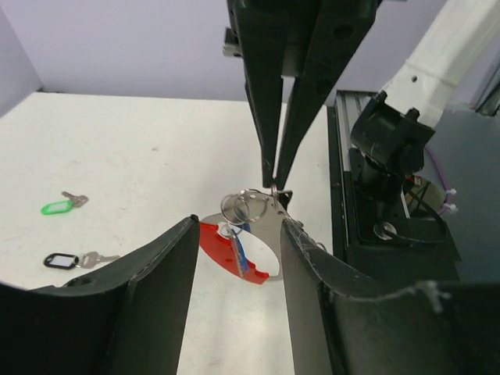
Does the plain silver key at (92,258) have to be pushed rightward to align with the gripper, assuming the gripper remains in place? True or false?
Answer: true
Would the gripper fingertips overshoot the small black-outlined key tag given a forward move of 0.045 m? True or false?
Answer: false
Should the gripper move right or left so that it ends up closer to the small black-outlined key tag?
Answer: left
